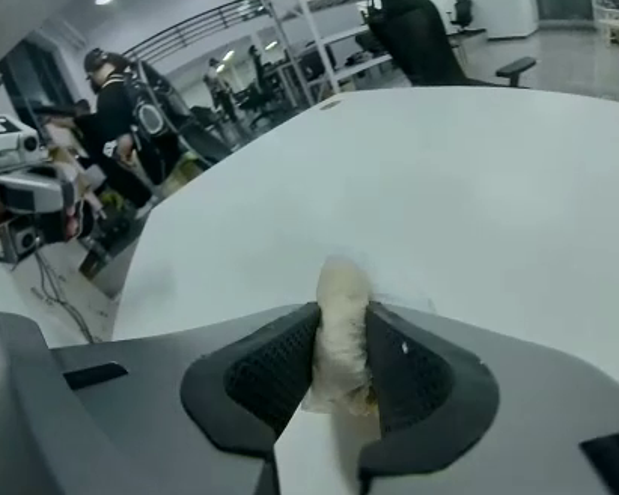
Operator: Is the spot at pixel 374,223 less than 300 mm out from the lens? Write 1 for yes and 0 for no.
Robot: 1
Operator: Which is further into the scene, the spot at pixel 235,244 or the spot at pixel 363,30?
Robot: The spot at pixel 363,30.
Operator: Looking at this photo, what's the depth of the spot at pixel 297,217, in mm? A rough figure will do.
Robot: 226 mm.
Operator: Tell me the distance from the camera to the spot at pixel 426,23. [mm] A rough figure will do.
Robot: 449 mm.
Operator: Depth of the spot at pixel 545,202 from the viewer, in mm? A rough figure will do.
Robot: 103 mm.
Operator: depth from camera for the spot at pixel 472,300
[mm] A rough figure will do.
Robot: 103 mm.
